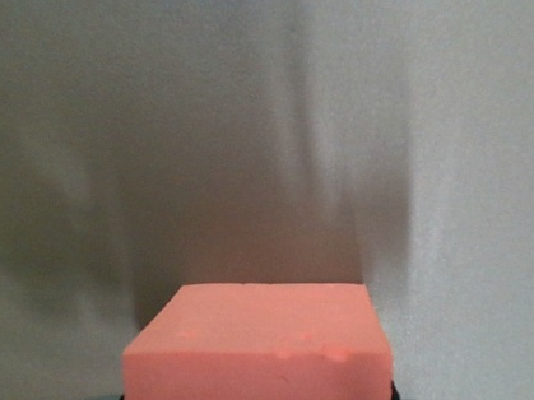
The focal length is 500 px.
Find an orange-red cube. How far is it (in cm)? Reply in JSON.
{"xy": [255, 399], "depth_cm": 10.9}
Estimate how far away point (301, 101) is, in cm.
15.1
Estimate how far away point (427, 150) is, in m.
0.156
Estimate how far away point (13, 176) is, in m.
0.153
